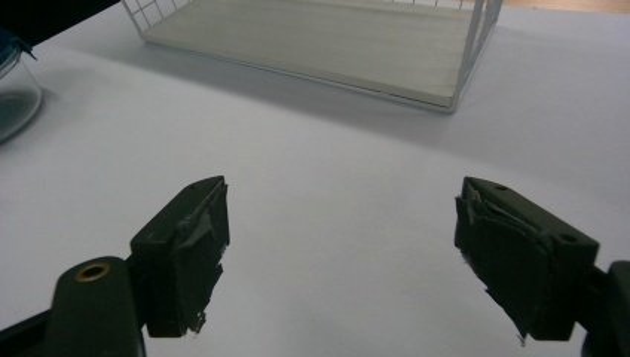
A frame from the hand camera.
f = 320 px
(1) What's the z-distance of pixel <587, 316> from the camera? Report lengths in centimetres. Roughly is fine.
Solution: Measured from the camera, pixel <587, 316> is 6 cm away.
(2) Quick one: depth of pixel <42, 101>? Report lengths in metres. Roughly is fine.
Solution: The z-distance from the camera to pixel <42, 101> is 0.35 m.
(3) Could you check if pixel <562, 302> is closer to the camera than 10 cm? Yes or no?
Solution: Yes.
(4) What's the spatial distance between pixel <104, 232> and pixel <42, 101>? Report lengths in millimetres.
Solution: Taking depth into account, pixel <104, 232> and pixel <42, 101> are 231 mm apart.
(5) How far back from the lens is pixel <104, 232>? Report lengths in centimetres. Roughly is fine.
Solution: The estimated depth of pixel <104, 232> from the camera is 23 cm.
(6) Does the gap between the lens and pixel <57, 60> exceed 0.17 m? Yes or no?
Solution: Yes.
